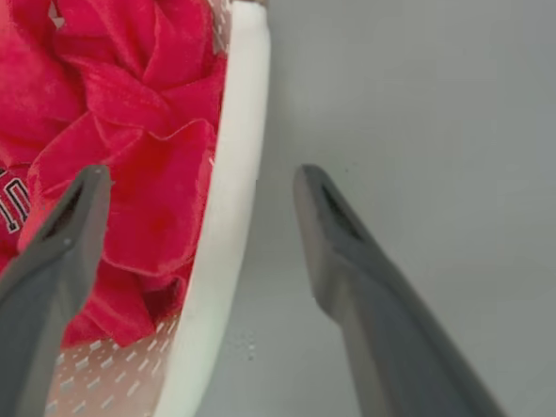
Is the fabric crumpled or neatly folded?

Crumpled

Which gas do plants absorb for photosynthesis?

Carbon dioxide

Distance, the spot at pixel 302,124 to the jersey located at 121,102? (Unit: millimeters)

114

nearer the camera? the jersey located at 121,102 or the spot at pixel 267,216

jersey located at 121,102

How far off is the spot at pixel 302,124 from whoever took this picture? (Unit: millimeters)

281

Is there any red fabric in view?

Yes, there is.

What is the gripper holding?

The gripper doesn't appear to be holding anything.

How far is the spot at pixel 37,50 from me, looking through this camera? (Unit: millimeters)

204

